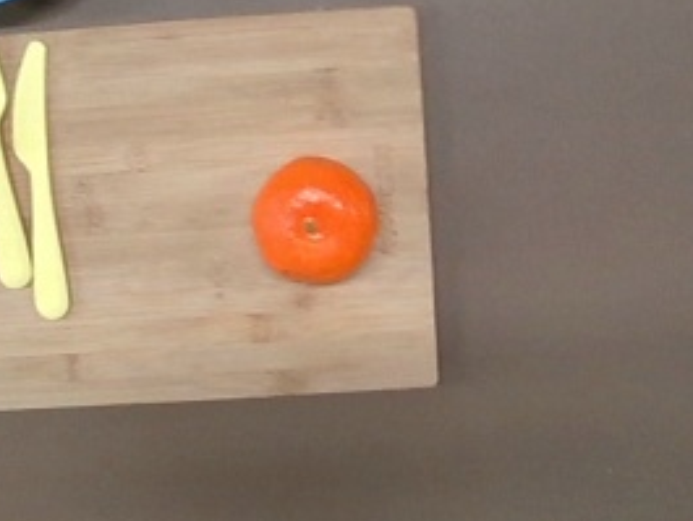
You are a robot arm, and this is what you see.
Pixel x=48, y=103 lies at roughly 62 cm from the camera.
Pixel x=163, y=37 lies at roughly 61 cm from the camera.
Pixel x=500, y=268 lies at roughly 65 cm from the camera.
Pixel x=79, y=359 lies at roughly 65 cm from the camera.
